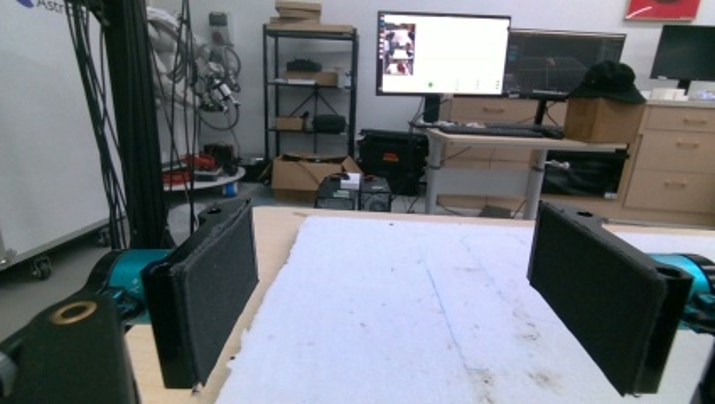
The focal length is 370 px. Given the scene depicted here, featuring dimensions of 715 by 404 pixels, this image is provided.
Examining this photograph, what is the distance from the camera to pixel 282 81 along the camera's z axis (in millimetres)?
3249

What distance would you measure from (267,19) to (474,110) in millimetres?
2043

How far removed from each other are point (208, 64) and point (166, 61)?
33.5cm

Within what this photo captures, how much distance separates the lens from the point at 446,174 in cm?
198.0

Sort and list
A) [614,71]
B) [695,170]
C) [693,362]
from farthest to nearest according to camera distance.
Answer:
[695,170] → [614,71] → [693,362]

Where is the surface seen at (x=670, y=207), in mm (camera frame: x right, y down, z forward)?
(2386, 43, 2771)

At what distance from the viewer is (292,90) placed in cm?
354.1

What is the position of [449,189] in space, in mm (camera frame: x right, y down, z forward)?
(501, -71, 2004)

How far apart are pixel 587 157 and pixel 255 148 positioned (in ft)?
9.457

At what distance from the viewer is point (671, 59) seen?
8.890 ft

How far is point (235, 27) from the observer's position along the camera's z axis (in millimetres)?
3340

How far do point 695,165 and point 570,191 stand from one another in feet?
2.755

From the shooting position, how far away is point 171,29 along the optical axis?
2641mm

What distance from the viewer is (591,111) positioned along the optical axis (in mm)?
1535

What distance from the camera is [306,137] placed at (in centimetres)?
349.2

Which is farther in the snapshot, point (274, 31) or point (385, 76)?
point (274, 31)

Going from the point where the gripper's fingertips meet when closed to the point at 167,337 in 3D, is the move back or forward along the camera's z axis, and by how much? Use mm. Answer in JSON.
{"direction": "back", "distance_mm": 47}

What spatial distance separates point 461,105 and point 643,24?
177.3 centimetres

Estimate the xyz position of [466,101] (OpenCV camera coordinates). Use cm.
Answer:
(79.9, -74.1, 269.0)

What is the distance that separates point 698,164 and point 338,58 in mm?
2971

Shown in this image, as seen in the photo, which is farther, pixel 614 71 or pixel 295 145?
pixel 295 145

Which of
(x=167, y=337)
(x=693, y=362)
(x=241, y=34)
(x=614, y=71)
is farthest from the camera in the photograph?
(x=241, y=34)

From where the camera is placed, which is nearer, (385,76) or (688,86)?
(385,76)

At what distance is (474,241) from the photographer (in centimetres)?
46.4

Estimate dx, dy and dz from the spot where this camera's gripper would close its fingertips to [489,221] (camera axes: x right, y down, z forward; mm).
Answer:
(188, 21, 434)

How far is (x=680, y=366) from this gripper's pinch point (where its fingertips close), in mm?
296

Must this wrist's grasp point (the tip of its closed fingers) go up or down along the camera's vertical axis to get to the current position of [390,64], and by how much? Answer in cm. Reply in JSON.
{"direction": "up", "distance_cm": 67.4}
